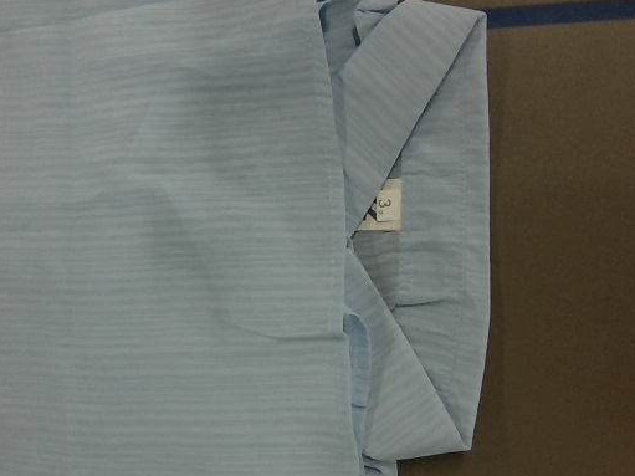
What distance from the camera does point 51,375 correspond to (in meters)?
0.308

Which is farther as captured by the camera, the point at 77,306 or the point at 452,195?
the point at 77,306

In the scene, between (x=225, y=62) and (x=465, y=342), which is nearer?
(x=465, y=342)

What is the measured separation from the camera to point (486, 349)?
265 mm

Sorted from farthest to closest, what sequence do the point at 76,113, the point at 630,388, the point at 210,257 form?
the point at 76,113, the point at 210,257, the point at 630,388

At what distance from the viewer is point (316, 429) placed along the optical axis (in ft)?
0.903

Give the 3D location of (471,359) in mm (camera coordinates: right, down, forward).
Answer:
(71, 56, 263)

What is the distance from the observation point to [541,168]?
26.6 cm

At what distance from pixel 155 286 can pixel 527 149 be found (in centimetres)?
19.6

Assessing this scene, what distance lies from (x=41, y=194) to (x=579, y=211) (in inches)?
10.92

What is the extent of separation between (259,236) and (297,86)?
0.078 m

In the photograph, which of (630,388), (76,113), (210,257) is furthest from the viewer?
(76,113)

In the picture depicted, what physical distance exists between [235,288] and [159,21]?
14.8 cm

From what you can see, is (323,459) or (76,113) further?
(76,113)

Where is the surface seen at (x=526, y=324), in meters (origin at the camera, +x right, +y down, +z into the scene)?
(0.095, 0.040, 0.262)

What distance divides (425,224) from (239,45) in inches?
5.20

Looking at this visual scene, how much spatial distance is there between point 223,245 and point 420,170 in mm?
105

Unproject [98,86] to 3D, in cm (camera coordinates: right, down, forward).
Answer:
(-11.9, -8.3, 31.5)

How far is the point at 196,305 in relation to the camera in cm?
29.4

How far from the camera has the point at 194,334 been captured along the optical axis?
293mm

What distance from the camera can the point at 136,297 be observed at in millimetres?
301

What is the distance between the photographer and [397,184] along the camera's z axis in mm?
278

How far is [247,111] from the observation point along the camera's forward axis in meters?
0.297
